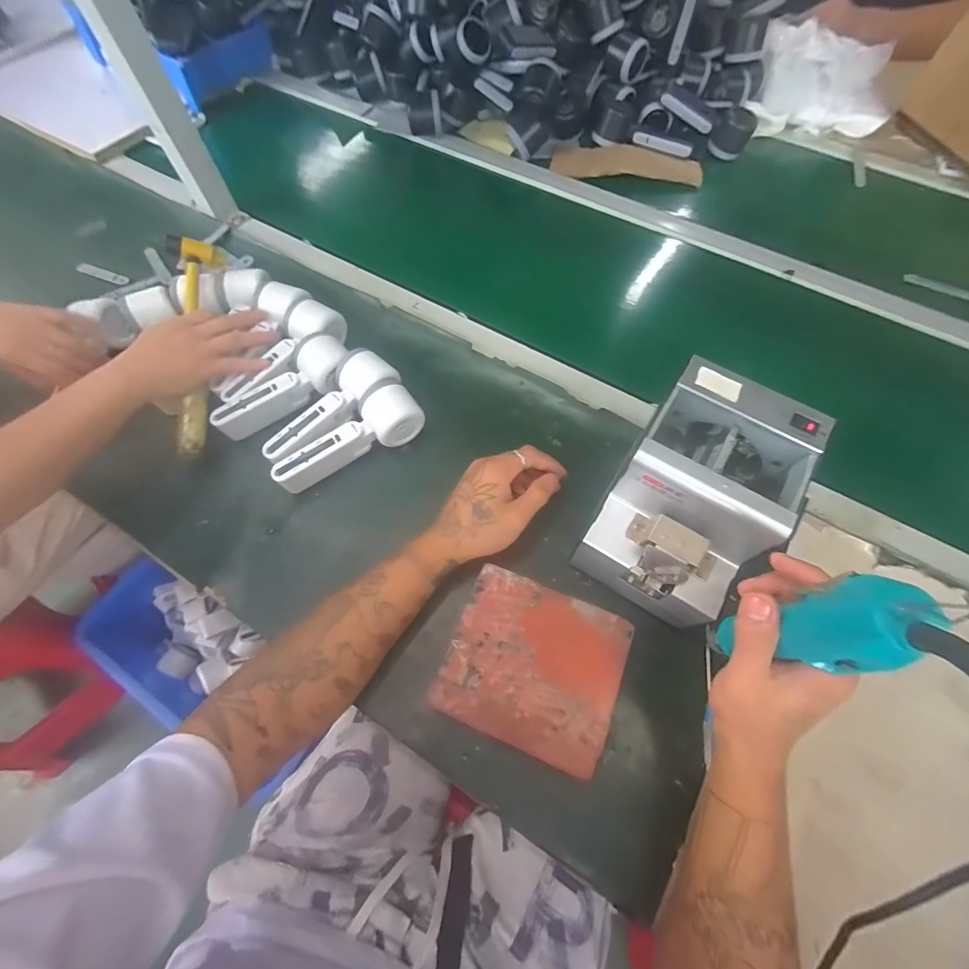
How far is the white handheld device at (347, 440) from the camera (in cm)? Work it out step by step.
Endpoints: (288, 492), (415, 400)
Actual size ≈ 16.8 cm
Size in the image = √((415 − 288)² + (492 − 400)²) = 157 px
Focal length ≈ 440 px
Distance = focal length × actual size ÷ size in the image = 440 × 16.8 ÷ 157 = 47.1 cm
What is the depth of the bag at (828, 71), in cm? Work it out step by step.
Endpoints: (746, 106), (887, 106)
Actual size ≈ 24.9 cm
Size in the image = 887 − 746 = 141 px
Distance = focal length × actual size ÷ size in the image = 440 × 24.9 ÷ 141 = 77.7 cm
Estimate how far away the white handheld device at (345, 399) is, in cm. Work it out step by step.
Endpoints: (262, 452), (387, 363)
Actual size ≈ 17.0 cm
Size in the image = √((387 − 262)² + (452 − 363)²) = 153 px
Distance = focal length × actual size ÷ size in the image = 440 × 17.0 ÷ 153 = 48.9 cm
